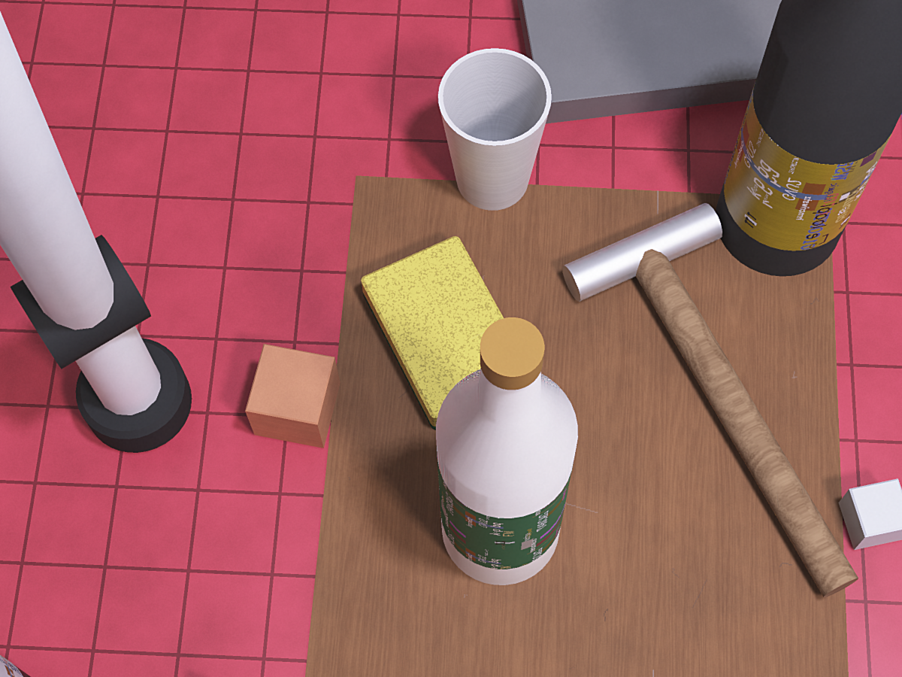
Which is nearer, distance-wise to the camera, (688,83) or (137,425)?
(137,425)

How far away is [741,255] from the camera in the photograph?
1044mm

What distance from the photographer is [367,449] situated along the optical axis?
100.2 centimetres

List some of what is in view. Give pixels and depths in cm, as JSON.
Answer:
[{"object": "bottle", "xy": [504, 459], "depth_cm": 77.3}, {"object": "hammer", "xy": [715, 375], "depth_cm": 99.3}]

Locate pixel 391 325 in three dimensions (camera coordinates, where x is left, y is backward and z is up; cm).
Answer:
(3.9, -100.8, 0.9)

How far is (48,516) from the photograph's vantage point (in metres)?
0.987

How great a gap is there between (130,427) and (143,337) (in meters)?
0.086

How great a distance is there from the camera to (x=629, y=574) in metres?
0.967

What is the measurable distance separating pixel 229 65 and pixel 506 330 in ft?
1.636

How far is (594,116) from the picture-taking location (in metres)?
1.097

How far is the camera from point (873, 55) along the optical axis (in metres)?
0.819

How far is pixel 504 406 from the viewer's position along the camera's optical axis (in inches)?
28.89

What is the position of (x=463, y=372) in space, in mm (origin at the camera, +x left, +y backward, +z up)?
(-8, -994, -22)

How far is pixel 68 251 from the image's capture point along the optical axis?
0.707 metres

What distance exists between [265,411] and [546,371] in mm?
193

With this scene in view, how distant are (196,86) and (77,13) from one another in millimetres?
114

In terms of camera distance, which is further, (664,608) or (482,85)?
(482,85)
